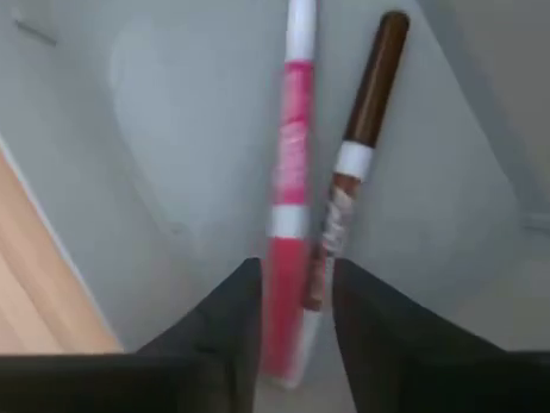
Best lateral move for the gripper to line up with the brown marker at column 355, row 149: right.
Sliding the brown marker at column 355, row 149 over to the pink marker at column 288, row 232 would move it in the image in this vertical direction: down.
